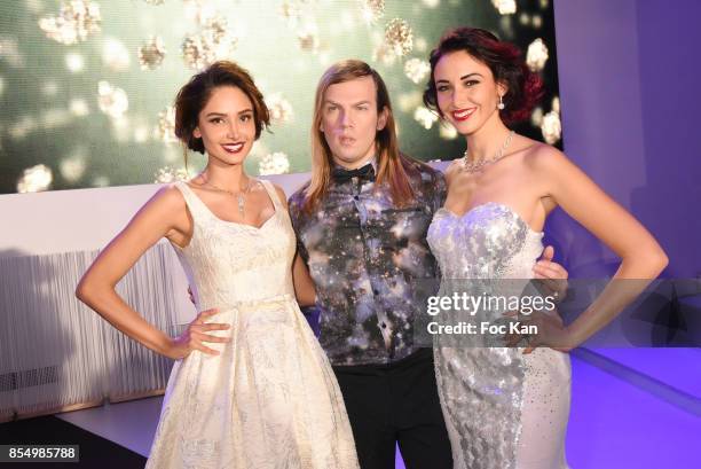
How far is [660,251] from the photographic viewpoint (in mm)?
2207

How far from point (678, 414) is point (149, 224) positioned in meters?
3.27

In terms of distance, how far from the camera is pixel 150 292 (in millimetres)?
5188

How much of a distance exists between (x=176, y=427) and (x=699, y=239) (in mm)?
5135

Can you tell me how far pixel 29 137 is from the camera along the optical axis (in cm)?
525

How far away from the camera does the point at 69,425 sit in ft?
15.7

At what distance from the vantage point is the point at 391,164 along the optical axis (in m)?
2.47

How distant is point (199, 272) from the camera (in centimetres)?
237

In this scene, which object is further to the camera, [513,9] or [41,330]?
[513,9]

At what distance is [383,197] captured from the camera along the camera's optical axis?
2.40 meters

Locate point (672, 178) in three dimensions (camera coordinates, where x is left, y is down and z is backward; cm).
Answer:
(-253, -44, -631)

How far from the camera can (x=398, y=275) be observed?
2.37 metres

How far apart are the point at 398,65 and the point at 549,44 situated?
1311 millimetres

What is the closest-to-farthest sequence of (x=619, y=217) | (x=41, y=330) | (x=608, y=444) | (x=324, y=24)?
(x=619, y=217) < (x=608, y=444) < (x=41, y=330) < (x=324, y=24)

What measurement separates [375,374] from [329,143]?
709 mm

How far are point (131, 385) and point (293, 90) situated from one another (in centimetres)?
236

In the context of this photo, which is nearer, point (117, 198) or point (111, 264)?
point (111, 264)

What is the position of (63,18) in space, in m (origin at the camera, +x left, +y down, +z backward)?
(1.89, -1.42, -5.30)

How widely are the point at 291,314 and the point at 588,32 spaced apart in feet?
16.2

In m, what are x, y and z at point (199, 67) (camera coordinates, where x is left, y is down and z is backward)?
(1.05, -1.17, -5.63)

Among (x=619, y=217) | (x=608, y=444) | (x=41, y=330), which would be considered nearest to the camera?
(x=619, y=217)

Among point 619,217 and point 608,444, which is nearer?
point 619,217

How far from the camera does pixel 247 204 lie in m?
2.47
